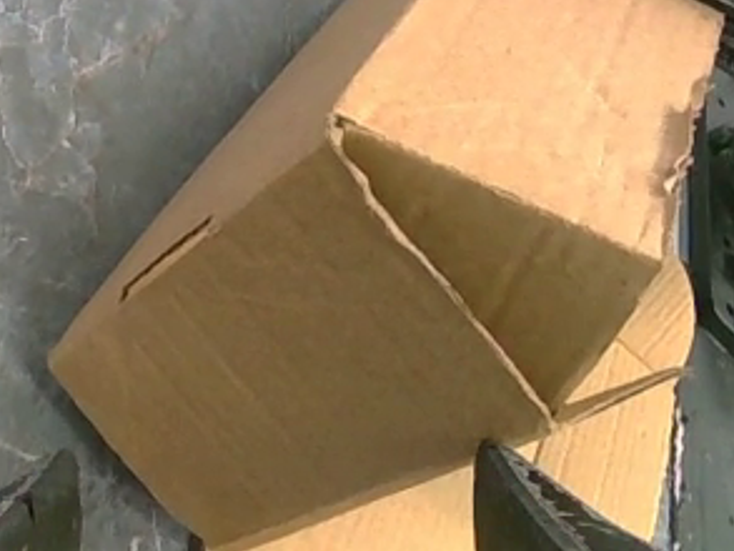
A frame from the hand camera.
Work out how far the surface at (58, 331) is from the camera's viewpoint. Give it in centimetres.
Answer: It's roughly 20.8 centimetres from the lens.
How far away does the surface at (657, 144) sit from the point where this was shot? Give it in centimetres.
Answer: Close to 15.1 centimetres.
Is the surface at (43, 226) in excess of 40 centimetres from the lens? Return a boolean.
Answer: False
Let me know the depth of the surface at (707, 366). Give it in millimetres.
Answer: Close to 421 millimetres.
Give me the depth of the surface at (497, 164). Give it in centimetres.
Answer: The depth is 13.7 centimetres.
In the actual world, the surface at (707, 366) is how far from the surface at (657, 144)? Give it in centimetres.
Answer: Roughly 29.3 centimetres in a straight line.
